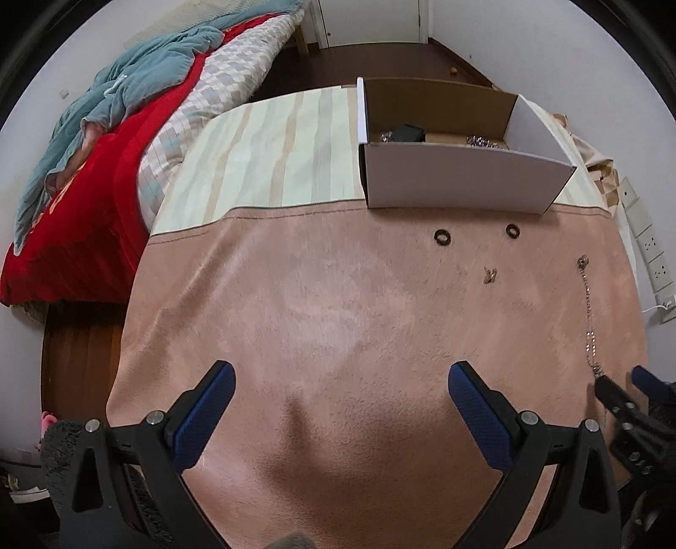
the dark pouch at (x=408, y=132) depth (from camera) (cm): 17
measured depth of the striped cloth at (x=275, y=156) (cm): 25
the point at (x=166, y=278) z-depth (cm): 21
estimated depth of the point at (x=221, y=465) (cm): 14
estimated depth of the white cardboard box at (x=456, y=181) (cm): 17
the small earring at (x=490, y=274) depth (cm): 18
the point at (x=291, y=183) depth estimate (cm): 23
